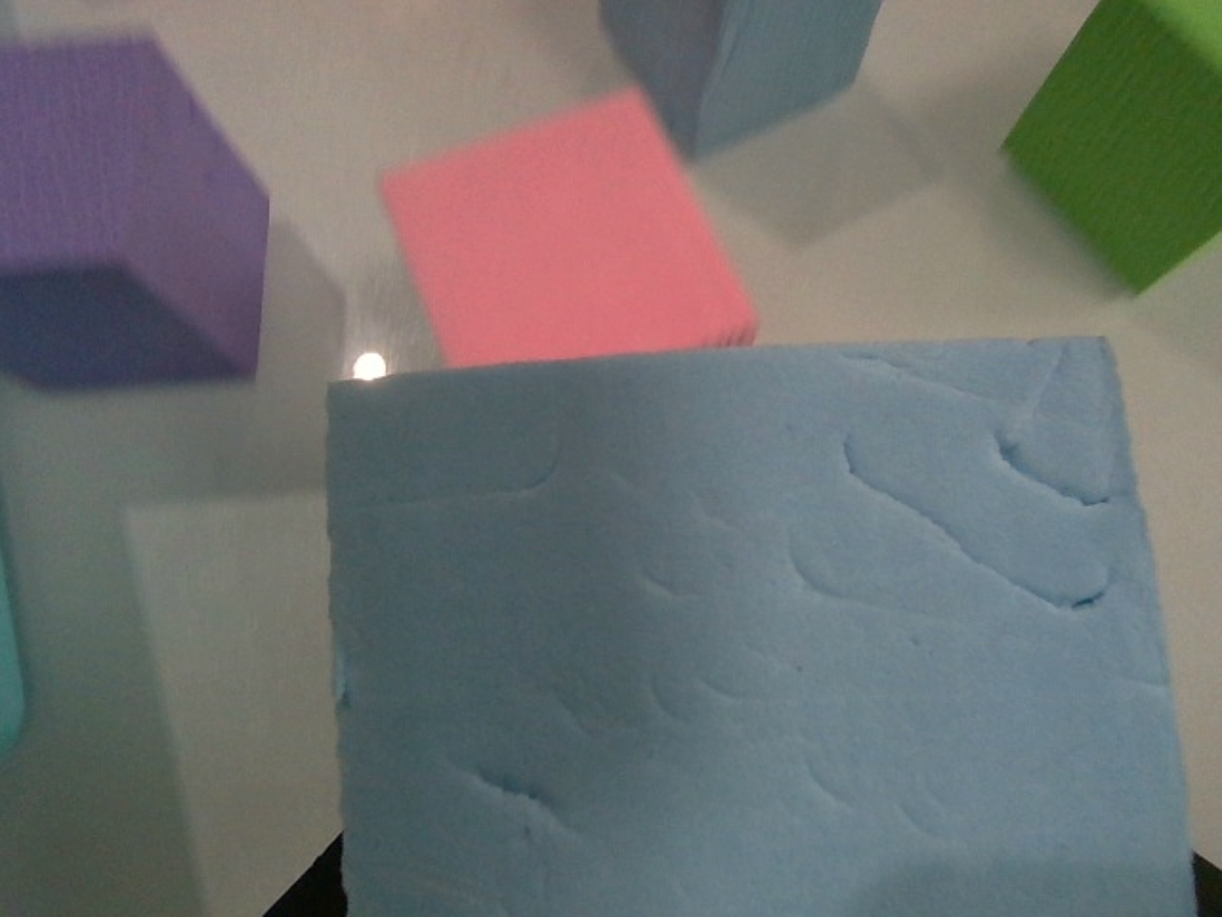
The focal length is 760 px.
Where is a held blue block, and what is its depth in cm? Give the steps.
Position in the image: (747, 629)
Opposite edges: (336, 653), (1161, 626)
Apparent span = sqrt((1161 - 336)^2 + (653 - 626)^2) = 825 px
Physical span: about 6.6 cm
Distance from the camera = focal length * physical span / apparent span = 760 * 6.6 / 825 = 6.1 cm
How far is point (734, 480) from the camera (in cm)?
6.1
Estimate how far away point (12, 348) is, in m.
0.180
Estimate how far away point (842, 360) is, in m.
0.062
